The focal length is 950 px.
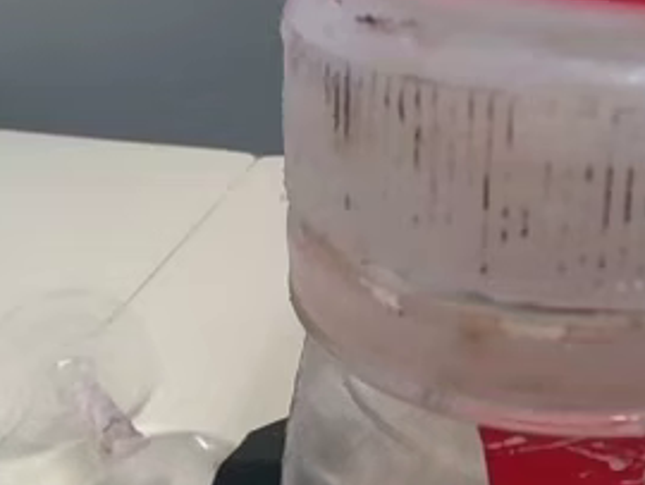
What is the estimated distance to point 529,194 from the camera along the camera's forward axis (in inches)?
2.13

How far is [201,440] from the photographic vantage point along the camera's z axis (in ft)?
1.008

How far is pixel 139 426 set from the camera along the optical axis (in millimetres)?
376

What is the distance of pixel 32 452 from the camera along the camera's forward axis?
0.369 m

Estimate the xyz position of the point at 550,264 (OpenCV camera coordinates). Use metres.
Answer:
(0.013, 0.001, 0.055)

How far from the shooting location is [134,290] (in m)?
0.477

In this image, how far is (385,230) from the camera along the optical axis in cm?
5.8

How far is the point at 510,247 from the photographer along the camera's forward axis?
0.180 ft

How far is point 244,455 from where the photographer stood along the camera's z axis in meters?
0.076

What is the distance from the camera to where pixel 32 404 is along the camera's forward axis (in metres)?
0.392
